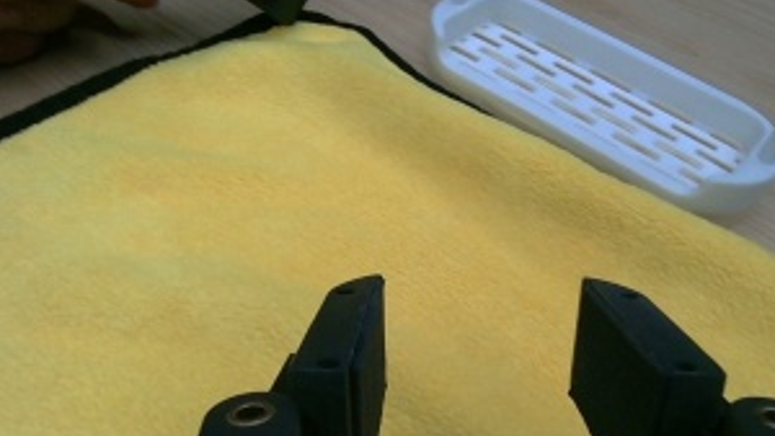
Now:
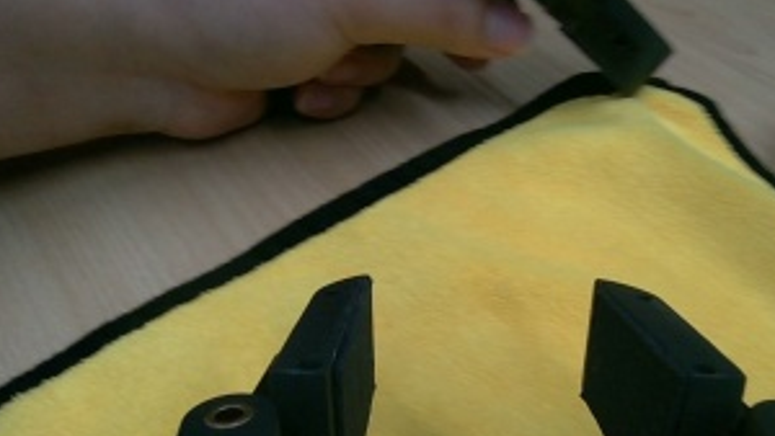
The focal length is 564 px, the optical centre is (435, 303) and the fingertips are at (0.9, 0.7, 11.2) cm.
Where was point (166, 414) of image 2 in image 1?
out of view
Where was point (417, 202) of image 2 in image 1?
[85, 117]
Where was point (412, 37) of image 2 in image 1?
out of view
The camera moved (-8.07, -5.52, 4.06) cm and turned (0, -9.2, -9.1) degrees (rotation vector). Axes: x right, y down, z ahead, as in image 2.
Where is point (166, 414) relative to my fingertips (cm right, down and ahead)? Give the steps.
Same point in image 1: out of view, so can't triangulate
Depth by eye ≈ 14.4 cm
Right of the camera = (x − centre x) × depth ÷ focal length = (166 − 435) × 14.4 ÷ 564 = -6.9 cm
Down from the camera = (y − centre y) × depth ÷ focal length = (414 − 303) × 14.4 ÷ 564 = 2.8 cm
Offset = (right, down, depth) − fingertips = (-6.9, 2.8, 14.4) − (0.9, 0.7, 11.2) = (-7.8, 2.1, 3.2) cm
Between the fingers? no
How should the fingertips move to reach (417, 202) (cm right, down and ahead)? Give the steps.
Same point in image 1: (85, 117)
Lens distortion: small
Without the rotation = (85, 117) rotated by (0, 9.2, 9.1) degrees = (230, 89)
Disparity in x = 230 − 417 = -187 px
Pixels from centre = 230 − 435 = -205 px
Depth = (focal length × move right − pixels from centre × move ahead) ÷ disparity = (564 × (-8.07) − (-205) × 4.06) ÷ (-187) = (-4551.48 − (-832.3)) ÷ (-187) = -3719.18 ÷ (-187) = 19.9 cm
Right of the camera = (x − centre x) × depth ÷ focal length = (417 − 435) × 19.9 ÷ 564 = -0.6 cm
Down from the camera = (y − centre y) × depth ÷ focal length = (202 − 303) × 19.9 ÷ 564 = -3.6 cm
Offset = (right, down, depth) − fingertips = (-0.6, -3.6, 19.9) − (0.9, 0.7, 11.2) = (-1.5, -4.3, 8.7) cm
Between the fingers? no
